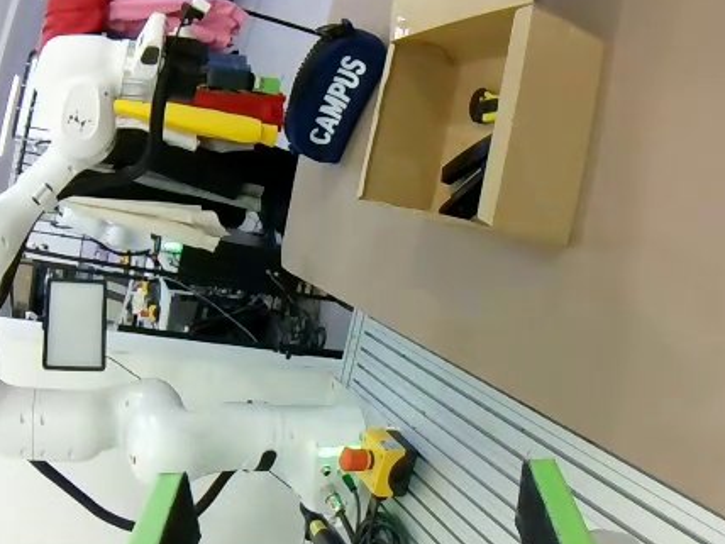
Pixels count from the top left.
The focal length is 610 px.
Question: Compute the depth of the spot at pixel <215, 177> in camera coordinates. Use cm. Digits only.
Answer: 202.2

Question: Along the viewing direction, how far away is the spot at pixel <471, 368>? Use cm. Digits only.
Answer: 58.3

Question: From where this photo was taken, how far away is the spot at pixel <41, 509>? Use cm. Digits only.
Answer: 122.4

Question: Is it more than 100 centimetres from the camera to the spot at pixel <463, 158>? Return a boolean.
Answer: False

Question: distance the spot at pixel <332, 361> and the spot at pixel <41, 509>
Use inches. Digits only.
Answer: 30.8

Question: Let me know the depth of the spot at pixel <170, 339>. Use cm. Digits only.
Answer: 120.6

